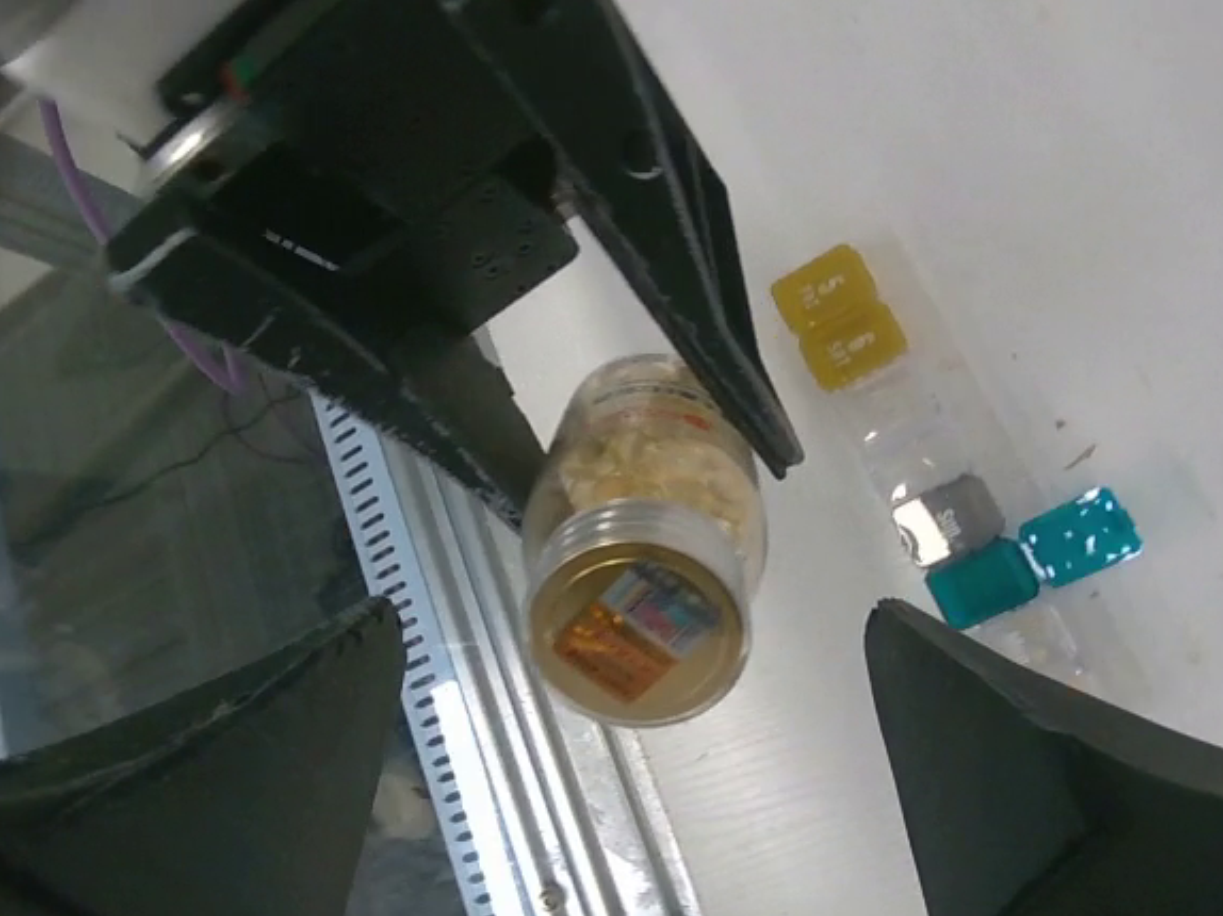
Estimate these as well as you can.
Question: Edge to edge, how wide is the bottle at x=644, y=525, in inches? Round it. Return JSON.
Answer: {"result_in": 2}

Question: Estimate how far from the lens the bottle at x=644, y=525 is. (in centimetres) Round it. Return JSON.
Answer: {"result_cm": 14}

